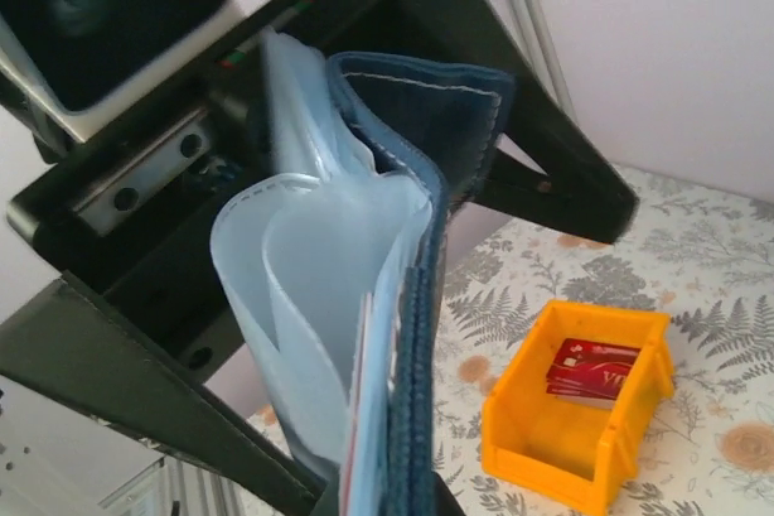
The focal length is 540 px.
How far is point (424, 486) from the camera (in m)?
0.066
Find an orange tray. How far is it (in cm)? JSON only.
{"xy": [560, 447], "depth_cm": 51.6}
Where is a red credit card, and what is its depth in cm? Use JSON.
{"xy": [590, 365], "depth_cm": 52.5}
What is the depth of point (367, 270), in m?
0.093
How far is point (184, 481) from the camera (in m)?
0.755
